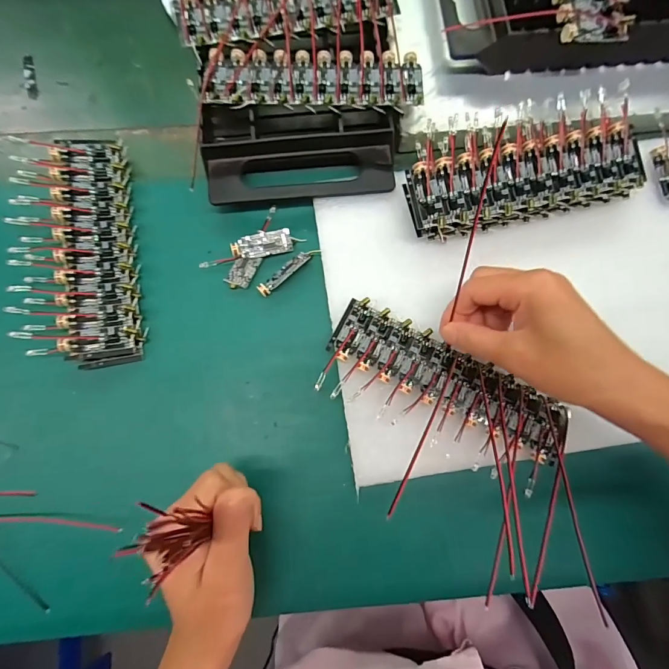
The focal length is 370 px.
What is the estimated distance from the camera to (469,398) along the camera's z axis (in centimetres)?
24.4

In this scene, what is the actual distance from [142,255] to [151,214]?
0.108 feet

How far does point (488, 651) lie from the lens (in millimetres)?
277

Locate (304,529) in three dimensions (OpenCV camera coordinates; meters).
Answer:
(-0.019, 0.127, 0.240)

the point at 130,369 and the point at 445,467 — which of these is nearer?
the point at 445,467

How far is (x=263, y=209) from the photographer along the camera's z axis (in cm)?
27.9

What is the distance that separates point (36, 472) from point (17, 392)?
0.179 feet

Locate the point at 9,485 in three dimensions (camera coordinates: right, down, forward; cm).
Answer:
(-20.9, 9.8, 23.7)

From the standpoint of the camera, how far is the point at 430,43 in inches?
11.57

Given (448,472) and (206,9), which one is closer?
(448,472)

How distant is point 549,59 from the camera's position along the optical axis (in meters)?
0.27

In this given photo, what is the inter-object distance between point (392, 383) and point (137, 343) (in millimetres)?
177

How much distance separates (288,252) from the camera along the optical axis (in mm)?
272

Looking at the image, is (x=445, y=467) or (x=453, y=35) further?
(x=453, y=35)

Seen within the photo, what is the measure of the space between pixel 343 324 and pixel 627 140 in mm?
236

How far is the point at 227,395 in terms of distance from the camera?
0.845 ft

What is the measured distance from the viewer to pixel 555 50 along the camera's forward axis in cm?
26.4

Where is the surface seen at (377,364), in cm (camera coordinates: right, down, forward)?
(2.9, 2.0, 24.7)

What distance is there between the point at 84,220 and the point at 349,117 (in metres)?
0.22

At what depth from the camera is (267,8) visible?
10.82 inches

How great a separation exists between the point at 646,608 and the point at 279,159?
3.683 ft
